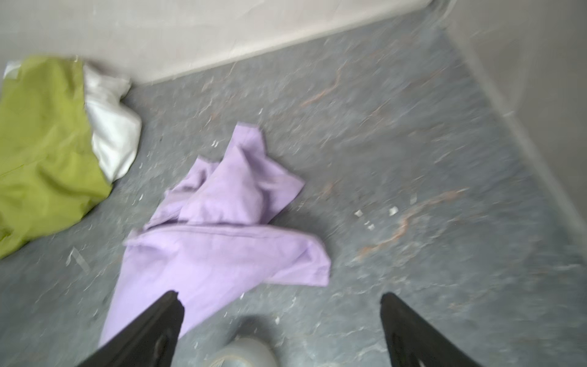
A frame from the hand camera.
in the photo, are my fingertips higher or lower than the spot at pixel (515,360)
Higher
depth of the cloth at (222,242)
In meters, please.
0.25 m
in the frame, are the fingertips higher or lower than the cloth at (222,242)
Lower
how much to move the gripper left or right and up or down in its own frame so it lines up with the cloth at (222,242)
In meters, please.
Left 0.07 m, down 0.09 m
